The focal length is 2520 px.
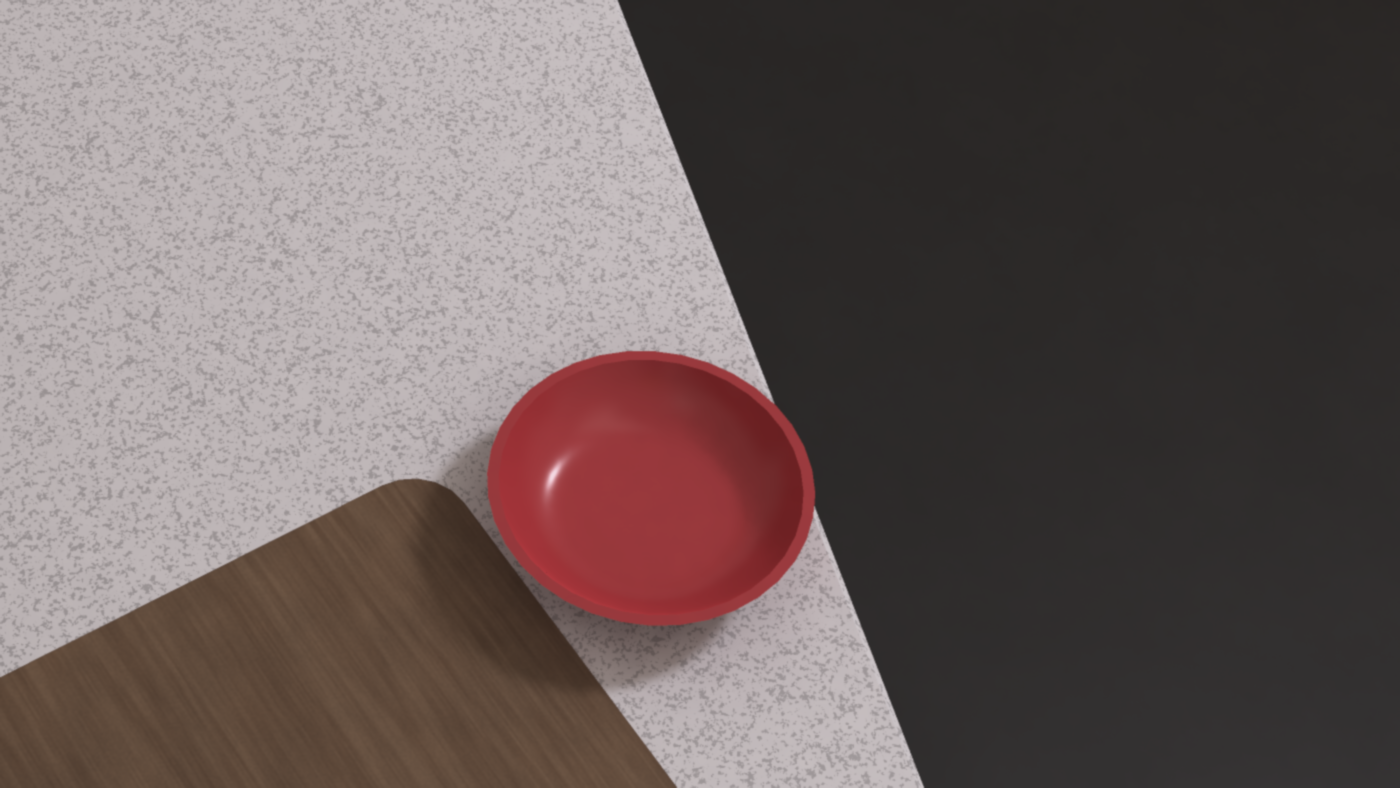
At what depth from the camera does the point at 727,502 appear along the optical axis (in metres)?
0.662

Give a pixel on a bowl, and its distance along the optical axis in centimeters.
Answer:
(651, 488), 66.2 centimeters

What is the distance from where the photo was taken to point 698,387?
0.671m

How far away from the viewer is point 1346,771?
139.8 cm

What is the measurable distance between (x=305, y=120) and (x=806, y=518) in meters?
0.198

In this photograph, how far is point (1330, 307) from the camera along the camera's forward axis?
5.229ft

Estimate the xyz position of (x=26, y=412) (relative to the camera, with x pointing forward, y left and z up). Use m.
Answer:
(0.660, 0.176, -0.005)

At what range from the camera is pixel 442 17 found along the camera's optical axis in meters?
0.758

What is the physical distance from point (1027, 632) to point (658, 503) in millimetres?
800

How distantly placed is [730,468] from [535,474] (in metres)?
0.052

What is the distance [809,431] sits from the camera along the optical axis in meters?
1.493

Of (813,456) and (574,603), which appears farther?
(813,456)

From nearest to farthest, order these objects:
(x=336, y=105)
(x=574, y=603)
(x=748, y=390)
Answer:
(x=574, y=603)
(x=748, y=390)
(x=336, y=105)

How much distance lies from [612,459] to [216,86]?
0.172 metres

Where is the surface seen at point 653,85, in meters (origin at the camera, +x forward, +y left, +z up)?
(1.641, 0.030, 0.201)

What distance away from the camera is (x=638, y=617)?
2.042ft

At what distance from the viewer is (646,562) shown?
0.649m

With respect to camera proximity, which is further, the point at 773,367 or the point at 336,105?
the point at 773,367
